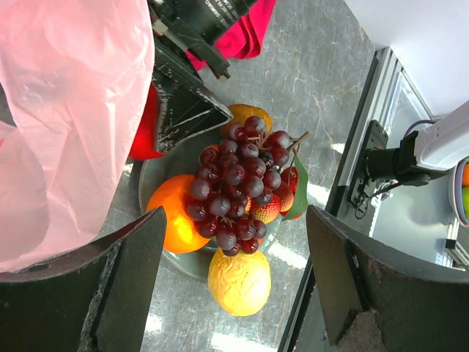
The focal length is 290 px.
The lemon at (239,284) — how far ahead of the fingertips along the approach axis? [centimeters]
Approx. 2.5 centimetres.
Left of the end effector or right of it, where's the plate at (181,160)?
Left.
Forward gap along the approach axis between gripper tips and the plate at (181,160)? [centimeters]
Approx. 15.6 centimetres.
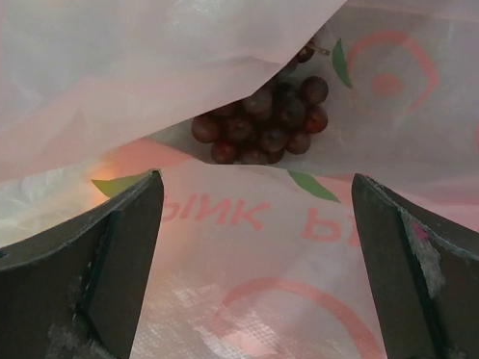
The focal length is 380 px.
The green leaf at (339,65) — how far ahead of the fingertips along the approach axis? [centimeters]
Approx. 13.6 centimetres.
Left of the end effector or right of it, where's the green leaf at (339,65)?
Right.
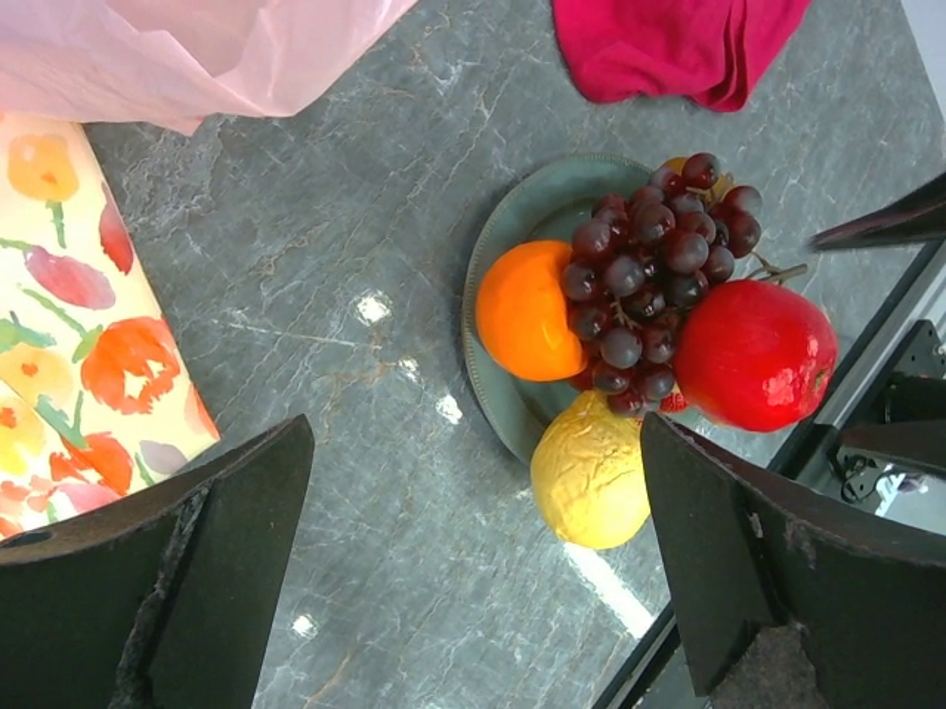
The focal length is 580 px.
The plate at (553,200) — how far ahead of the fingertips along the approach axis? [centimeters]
Approx. 23.1 centimetres.
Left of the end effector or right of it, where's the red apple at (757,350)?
Right.
